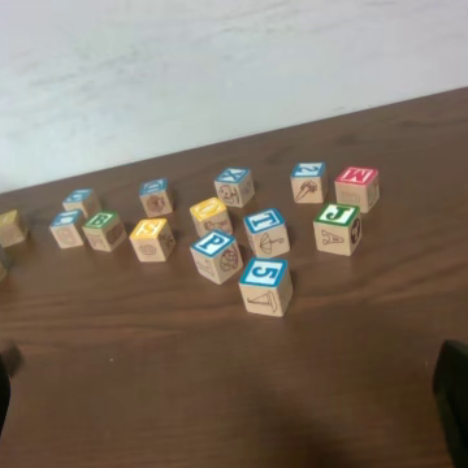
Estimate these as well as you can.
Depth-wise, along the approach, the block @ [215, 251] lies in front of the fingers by 24 centimeters.
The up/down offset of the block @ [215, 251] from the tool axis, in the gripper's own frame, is 9 centimeters down.
